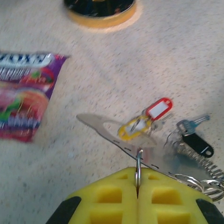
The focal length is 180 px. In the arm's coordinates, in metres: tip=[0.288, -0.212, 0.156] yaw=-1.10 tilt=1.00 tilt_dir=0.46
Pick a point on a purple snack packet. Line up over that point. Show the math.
Purple snack packet: at (19, 93)
Where the gripper would land: (137, 200)
Gap right in the image ≈ -0.167 m
Gap up in the image ≈ 0.131 m
Image right, in the arm's axes = (cos(yaw), sin(yaw)) = (cos(-1.10), sin(-1.10)) = (0.454, -0.891)
Image up, in the arm's axes = (-sin(yaw), cos(yaw)) = (0.891, 0.454)
Move = gap right × image right + gap up × image up = -0.167 × (0.454, -0.891) + 0.131 × (0.891, 0.454) = (0.041, 0.208) m
Target = tip + move = (0.288, -0.212) + (0.041, 0.208) = (0.329, -0.004) m
Distance to move = √(0.041² + 0.208²) = 0.212 m
Lined up to begin with (within 0.02 m)? 0.212 ≥ 0.02, so no
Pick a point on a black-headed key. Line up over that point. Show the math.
Black-headed key: at (197, 144)
Where the gripper would land: (137, 200)
Gap right in the image ≈ 0.081 m
Gap up in the image ≈ 0.071 m
Image right, in the arm's axes = (cos(yaw), sin(yaw)) = (cos(-1.10), sin(-1.10)) = (0.454, -0.891)
Image up, in the arm's axes = (-sin(yaw), cos(yaw)) = (0.891, 0.454)
Move = gap right × image right + gap up × image up = 0.081 × (0.454, -0.891) + 0.071 × (0.891, 0.454) = (0.100, -0.040) m
Target = tip + move = (0.288, -0.212) + (0.100, -0.040) = (0.388, -0.252) m
Distance to move = √(0.100² + (-0.040)²) = 0.108 m
Lined up to begin with (within 0.02 m)? 0.108 ≥ 0.02, so no
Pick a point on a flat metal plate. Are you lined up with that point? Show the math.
Flat metal plate: at (98, 128)
Where the gripper would land: (137, 200)
Gap right in the image ≈ -0.057 m
Gap up in the image ≈ 0.093 m
Image right, in the arm's axes = (cos(yaw), sin(yaw)) = (cos(-1.10), sin(-1.10)) = (0.454, -0.891)
Image up, in the arm's axes = (-sin(yaw), cos(yaw)) = (0.891, 0.454)
Move = gap right × image right + gap up × image up = -0.057 × (0.454, -0.891) + 0.093 × (0.891, 0.454) = (0.057, 0.093) m
Target = tip + move = (0.288, -0.212) + (0.057, 0.093) = (0.345, -0.119) m
Distance to move = √(0.057² + 0.093²) = 0.109 m
Lined up (within 0.02 m)? 0.109 ≥ 0.02, so no
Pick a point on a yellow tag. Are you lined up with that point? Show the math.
Yellow tag: at (133, 128)
Where the gripper would land: (137, 200)
Gap right in the image ≈ -0.006 m
Gap up in the image ≈ 0.093 m
Image right, in the arm's axes = (cos(yaw), sin(yaw)) = (cos(-1.10), sin(-1.10)) = (0.454, -0.891)
Image up, in the arm's axes = (-sin(yaw), cos(yaw)) = (0.891, 0.454)
Move = gap right × image right + gap up × image up = -0.006 × (0.454, -0.891) + 0.093 × (0.891, 0.454) = (0.080, 0.048) m
Target = tip + move = (0.288, -0.212) + (0.080, 0.048) = (0.368, -0.164) m
Distance to move = √(0.080² + 0.048²) = 0.093 m
Lined up (within 0.02 m)? 0.093 ≥ 0.02, so no
